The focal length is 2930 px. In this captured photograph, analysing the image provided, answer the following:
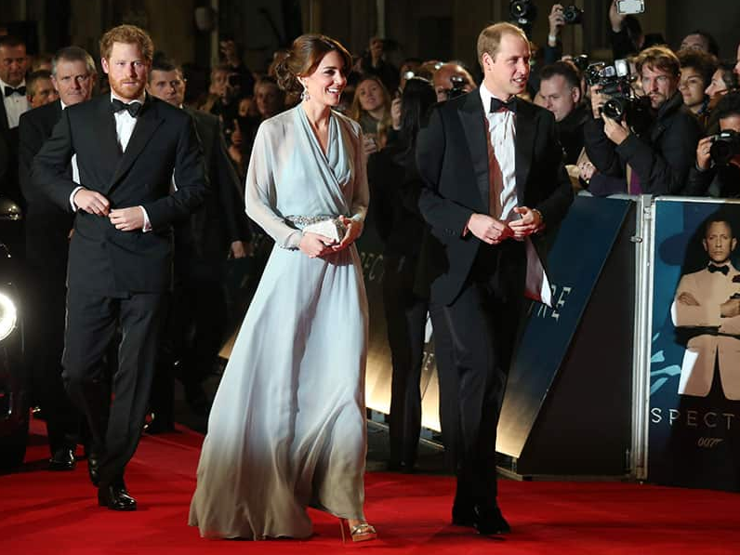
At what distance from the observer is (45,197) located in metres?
16.1

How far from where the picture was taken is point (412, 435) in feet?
52.2

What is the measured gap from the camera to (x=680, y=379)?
1505 centimetres

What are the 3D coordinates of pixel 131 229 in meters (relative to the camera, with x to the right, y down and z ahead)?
(-1.10, -0.22, 13.44)

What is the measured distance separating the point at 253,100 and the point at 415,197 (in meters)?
11.7

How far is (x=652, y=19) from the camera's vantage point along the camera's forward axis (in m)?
25.5

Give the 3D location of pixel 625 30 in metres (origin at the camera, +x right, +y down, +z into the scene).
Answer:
(1.77, -1.71, 20.27)

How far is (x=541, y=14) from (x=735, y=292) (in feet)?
43.6

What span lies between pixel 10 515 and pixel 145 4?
30553 mm

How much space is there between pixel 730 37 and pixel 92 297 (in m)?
11.9

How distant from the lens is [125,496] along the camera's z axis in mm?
13656

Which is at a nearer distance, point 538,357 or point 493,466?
point 493,466

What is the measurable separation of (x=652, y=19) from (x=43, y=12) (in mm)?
21928

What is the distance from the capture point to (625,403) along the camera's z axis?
15337mm

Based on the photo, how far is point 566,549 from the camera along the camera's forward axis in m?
12.3

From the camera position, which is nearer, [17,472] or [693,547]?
[693,547]

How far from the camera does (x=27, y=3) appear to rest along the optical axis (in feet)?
151

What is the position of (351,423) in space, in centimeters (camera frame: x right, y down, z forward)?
(-8, 62, 1236)

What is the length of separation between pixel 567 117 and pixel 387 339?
5.87 feet

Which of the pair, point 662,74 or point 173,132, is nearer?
point 173,132

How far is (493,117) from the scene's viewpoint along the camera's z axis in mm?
12786
